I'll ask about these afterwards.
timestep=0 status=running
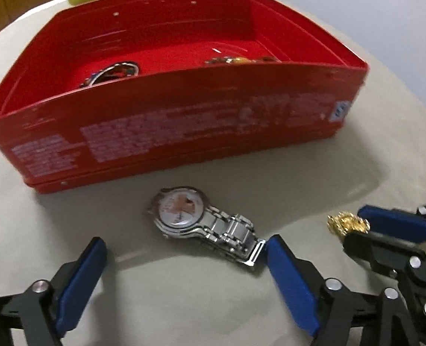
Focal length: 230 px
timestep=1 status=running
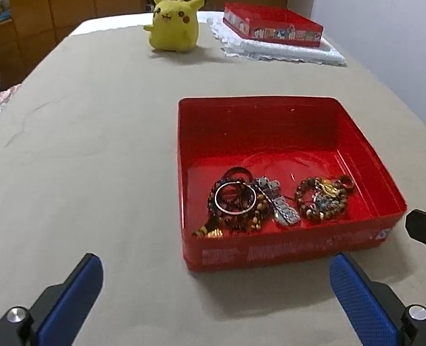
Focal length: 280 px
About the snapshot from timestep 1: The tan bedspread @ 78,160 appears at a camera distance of 39.0 centimetres.
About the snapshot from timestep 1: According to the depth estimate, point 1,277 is 24.9 centimetres from the camera.
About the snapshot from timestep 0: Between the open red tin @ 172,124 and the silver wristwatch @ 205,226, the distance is 5.4 centimetres.
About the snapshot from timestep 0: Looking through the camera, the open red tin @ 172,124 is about 11.2 centimetres away.
